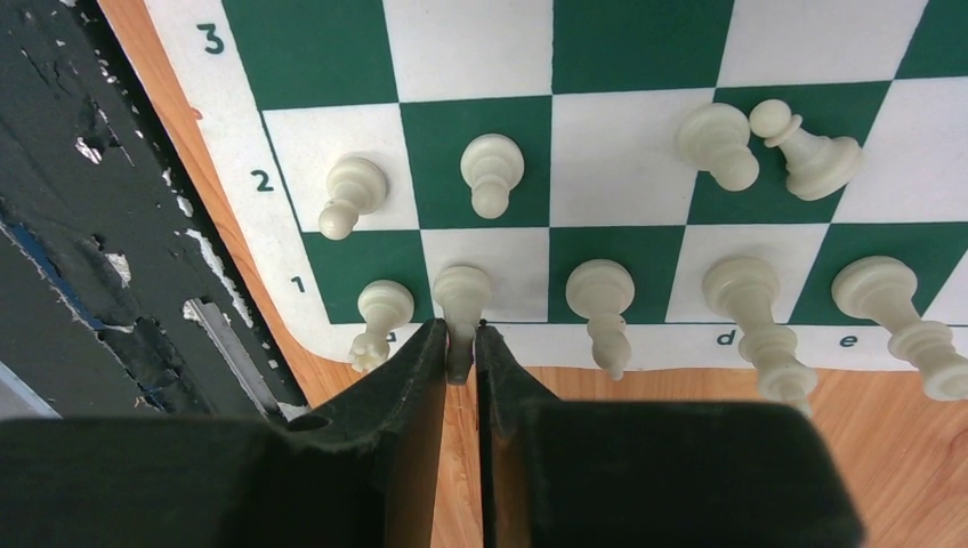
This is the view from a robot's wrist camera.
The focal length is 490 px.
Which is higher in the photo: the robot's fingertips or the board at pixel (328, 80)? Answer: the board at pixel (328, 80)
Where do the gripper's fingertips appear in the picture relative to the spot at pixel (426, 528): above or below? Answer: above
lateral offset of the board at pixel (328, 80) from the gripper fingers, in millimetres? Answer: 31 mm left
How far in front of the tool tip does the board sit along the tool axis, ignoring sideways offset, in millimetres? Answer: 29 mm
